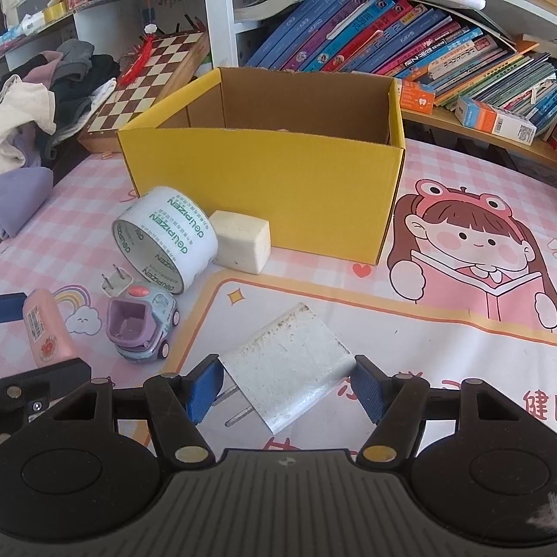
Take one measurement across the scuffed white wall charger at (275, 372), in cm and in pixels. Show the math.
True size ≈ 3.9 cm
Edge pixels: (249, 338), (305, 411)
Size in the image = √((305 − 249)² + (411 − 338)²) = 92 px
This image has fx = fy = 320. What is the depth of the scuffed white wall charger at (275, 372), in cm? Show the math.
Depth = focal length × true size ÷ size in the image = 320 × 3.9 ÷ 92 = 13.6 cm
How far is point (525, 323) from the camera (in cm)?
23.8
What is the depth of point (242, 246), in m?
0.26
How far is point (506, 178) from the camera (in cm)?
39.3
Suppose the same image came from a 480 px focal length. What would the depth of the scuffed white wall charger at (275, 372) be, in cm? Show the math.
Depth = focal length × true size ÷ size in the image = 480 × 3.9 ÷ 92 = 20.3 cm
